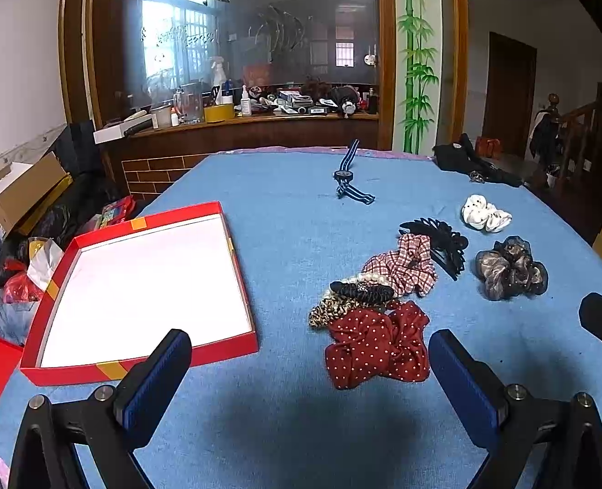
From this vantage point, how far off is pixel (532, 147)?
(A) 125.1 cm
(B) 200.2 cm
B
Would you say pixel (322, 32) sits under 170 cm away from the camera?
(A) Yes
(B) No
A
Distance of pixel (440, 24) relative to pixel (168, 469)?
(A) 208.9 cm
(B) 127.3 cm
B
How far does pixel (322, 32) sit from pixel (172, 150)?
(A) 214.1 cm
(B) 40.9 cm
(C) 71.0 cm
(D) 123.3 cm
C
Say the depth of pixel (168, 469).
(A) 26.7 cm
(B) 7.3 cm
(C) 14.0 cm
C
